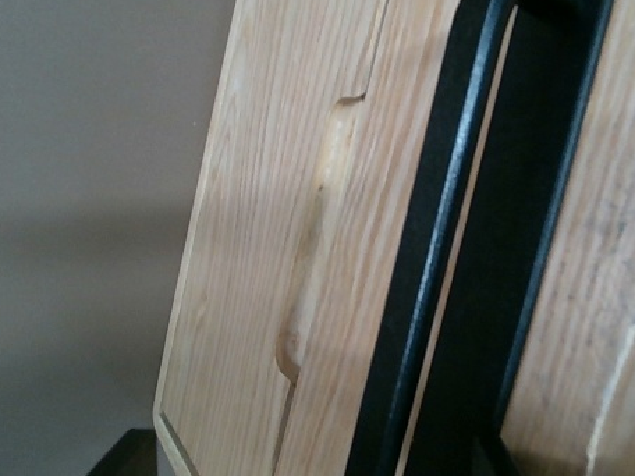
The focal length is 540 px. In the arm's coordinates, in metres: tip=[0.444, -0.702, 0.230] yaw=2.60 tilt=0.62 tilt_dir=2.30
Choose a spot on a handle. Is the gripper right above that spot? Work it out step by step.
Handle: at (458, 274)
Going straight down, the gripper lands at: (310, 412)
Offset right in the image: about 0.037 m
Offset up in the image: about 0.043 m
Image right, in the arm's axes = (cos(yaw), sin(yaw)) = (cos(2.60), sin(2.60)) = (-0.857, 0.516)
Image up, in the arm's axes = (-sin(yaw), cos(yaw)) = (-0.516, -0.857)
Move = offset right * image right + offset up * image up = 0.037 * (-0.857, 0.516) + 0.043 * (-0.516, -0.857) = (-0.054, -0.018) m
Goal = tip + move = (0.444, -0.702) + (-0.054, -0.018) = (0.390, -0.720) m
Distance to move = sqrt((-0.054)^2 + (-0.018)^2) = 0.057 m
Lined up (within 0.02 m)? 0.057 >= 0.02, so no
